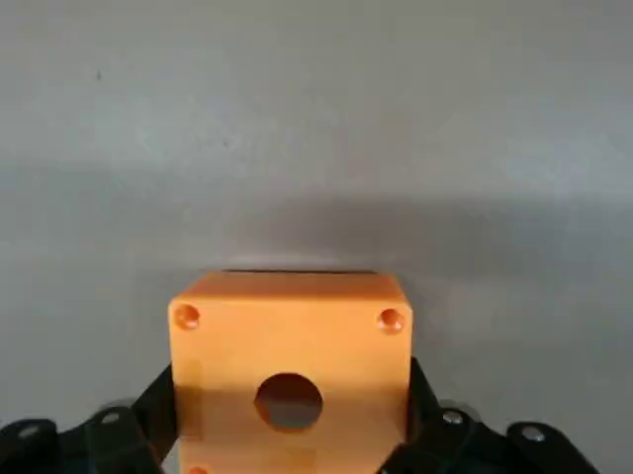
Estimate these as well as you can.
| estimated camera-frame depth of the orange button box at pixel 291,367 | 4.7 in |
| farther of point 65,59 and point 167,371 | point 65,59 |
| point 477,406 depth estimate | 6.4 in |
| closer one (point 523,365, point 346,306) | point 346,306 |
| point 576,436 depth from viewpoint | 6.4 in |
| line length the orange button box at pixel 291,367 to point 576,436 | 5.3 in |
